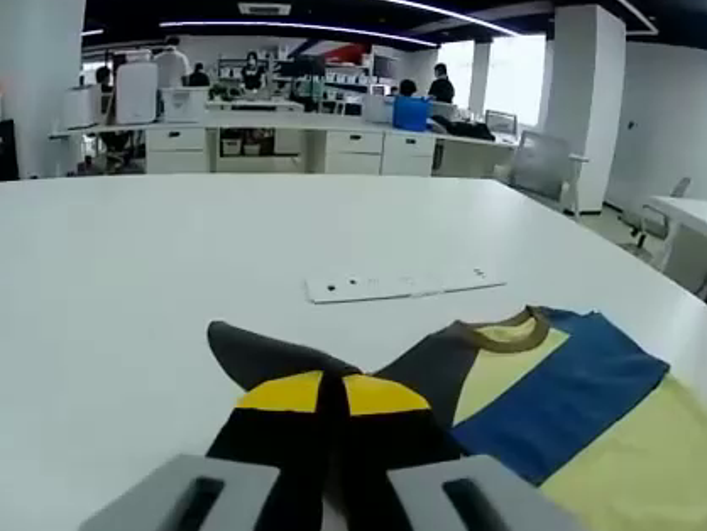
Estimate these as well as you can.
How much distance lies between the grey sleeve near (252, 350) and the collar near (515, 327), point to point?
0.34 m.

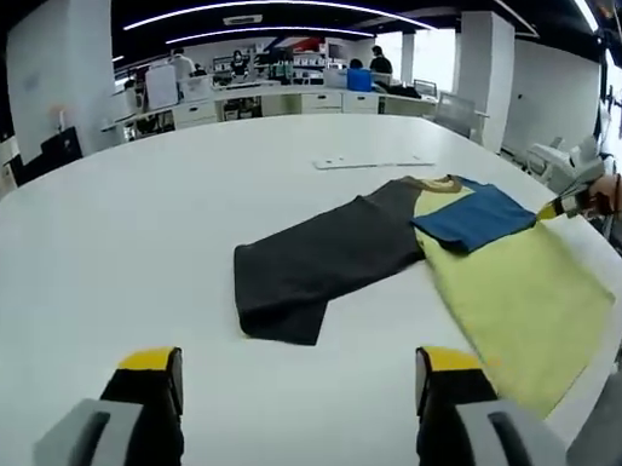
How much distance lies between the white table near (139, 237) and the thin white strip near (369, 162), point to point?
0.45 m.

